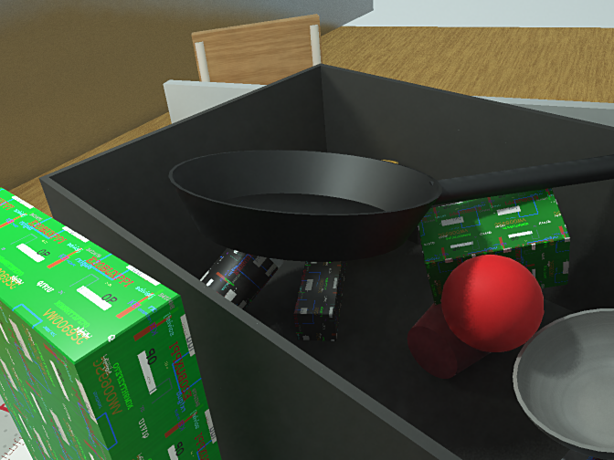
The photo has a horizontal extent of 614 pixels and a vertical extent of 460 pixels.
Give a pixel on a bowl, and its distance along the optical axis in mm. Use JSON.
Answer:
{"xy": [605, 383], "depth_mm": 497}

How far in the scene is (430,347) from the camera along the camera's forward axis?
0.601 metres

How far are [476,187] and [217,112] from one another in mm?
323

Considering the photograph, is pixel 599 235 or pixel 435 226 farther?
pixel 599 235

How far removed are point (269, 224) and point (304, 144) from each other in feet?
1.356

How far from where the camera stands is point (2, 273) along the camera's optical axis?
0.322m

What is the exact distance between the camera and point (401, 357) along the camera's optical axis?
2.162ft

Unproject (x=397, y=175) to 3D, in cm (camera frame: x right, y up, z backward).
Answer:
(9.0, 5.4, -61.7)

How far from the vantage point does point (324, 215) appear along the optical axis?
44.1cm

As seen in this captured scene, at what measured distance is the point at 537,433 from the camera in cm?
56.7

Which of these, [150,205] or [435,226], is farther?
[150,205]

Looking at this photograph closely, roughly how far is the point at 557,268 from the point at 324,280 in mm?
251

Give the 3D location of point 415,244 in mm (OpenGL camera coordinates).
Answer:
(144, -19, -833)

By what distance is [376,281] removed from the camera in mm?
772

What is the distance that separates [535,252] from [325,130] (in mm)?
392

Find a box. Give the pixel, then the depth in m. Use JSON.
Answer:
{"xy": [497, 232], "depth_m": 0.563}

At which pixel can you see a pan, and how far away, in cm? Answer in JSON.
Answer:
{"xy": [341, 194], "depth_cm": 64.7}

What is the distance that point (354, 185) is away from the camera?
644 mm

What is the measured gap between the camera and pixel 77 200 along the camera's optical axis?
55.8 centimetres

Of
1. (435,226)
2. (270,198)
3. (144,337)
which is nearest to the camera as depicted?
(144,337)
